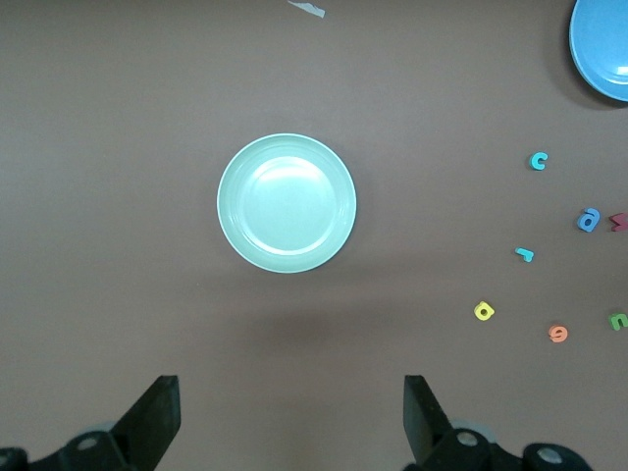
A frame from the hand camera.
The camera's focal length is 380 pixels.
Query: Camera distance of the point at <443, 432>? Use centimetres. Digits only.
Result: 11.3
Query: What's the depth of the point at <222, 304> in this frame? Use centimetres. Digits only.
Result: 58.3
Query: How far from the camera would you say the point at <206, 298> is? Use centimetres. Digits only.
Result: 58.2
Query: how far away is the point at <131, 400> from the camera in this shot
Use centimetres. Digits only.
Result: 60.3
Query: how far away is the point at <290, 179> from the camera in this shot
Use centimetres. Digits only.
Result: 55.0
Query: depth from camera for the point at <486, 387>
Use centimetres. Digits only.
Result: 60.0
